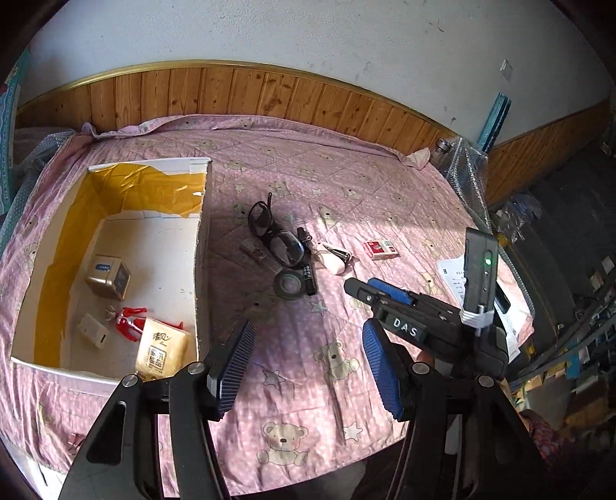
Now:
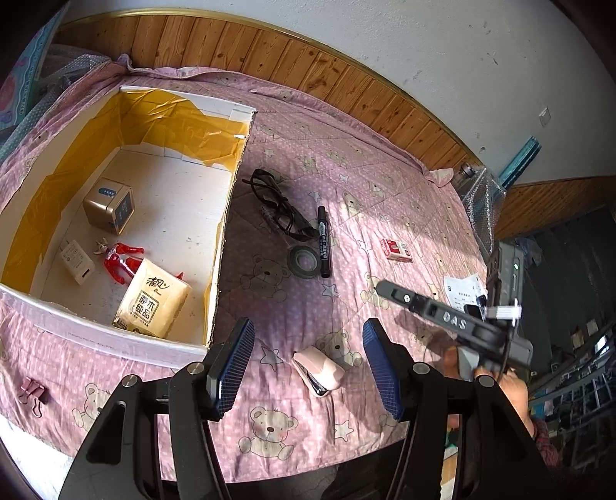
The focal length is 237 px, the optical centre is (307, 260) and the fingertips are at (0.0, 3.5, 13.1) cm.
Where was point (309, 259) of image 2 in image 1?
[293, 282]
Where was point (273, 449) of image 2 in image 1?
[289, 457]
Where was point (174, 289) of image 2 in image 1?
[176, 339]
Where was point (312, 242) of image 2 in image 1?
[294, 265]
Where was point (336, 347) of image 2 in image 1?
[333, 357]
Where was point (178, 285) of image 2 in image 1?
[178, 335]
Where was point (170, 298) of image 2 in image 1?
[174, 347]
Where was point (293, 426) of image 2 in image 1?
[304, 435]
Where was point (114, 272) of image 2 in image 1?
[126, 333]
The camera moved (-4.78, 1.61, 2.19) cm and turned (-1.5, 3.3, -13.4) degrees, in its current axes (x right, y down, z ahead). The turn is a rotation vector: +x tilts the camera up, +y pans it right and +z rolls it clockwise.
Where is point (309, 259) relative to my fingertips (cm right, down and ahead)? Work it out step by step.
Same point in image 1: (293, 282)
Lens distortion: small
Without the rotation = (293, 282) rotated by (1.5, -3.3, 13.4) degrees = (275, 270)
Parallax in x = 275 − 309 = -34 px
Pixels from centre = 275 − 307 = -32 px
Depth = (focal length × move right − pixels from centre × move ahead) / parallax = (237 × (-4.78) − (-32) × 2.19) / (-34) = (-1132.86 − (-70.08)) / (-34) = -1062.78 / (-34) = 31.3 cm
Right of the camera = (x − centre x) × depth / focal length = (309 − 307) × 31.3 / 237 = 0.3 cm
Down from the camera = (y − centre y) × depth / focal length = (259 − 260) × 31.3 / 237 = -0.1 cm
Offset = (right, down, depth) − fingertips = (0.3, -0.1, 31.3) − (0.0, 3.5, 13.1) = (0.3, -3.6, 18.2) cm
Would the fingertips close on that exact spot? no
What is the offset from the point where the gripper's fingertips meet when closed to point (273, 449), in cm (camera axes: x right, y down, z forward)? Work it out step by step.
Same point in image 1: (289, 457)
Lens distortion: too large to triangulate
Estimated depth ≈ 18.7 cm
Right of the camera ≈ -3.6 cm
Down from the camera ≈ 19.8 cm
Offset = (right, down, depth) − fingertips = (-3.6, 19.8, 18.7) − (0.0, 3.5, 13.1) = (-3.6, 16.3, 5.6) cm
Would the fingertips close on that exact spot? no
